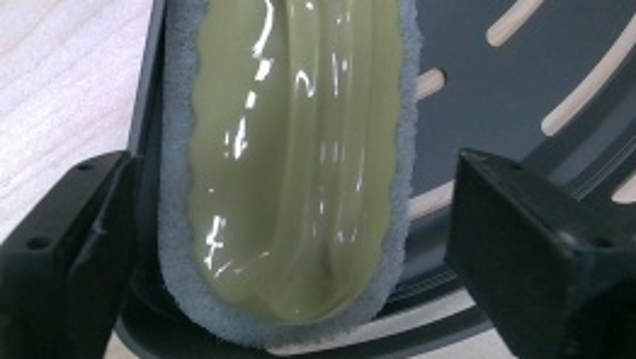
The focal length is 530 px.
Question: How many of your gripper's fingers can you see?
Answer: Two fingers.

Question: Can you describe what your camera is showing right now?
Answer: A grey sponge-like pad with a shiny olive-green top lies in a dark slotted tray on a pale wood-look surface, with two black gripper fingers at the sides.

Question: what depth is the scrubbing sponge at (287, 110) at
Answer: ~13.9 cm

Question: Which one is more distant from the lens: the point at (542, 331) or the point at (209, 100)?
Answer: the point at (209, 100)

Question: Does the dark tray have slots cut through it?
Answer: Yes, the tray has several slots in it.

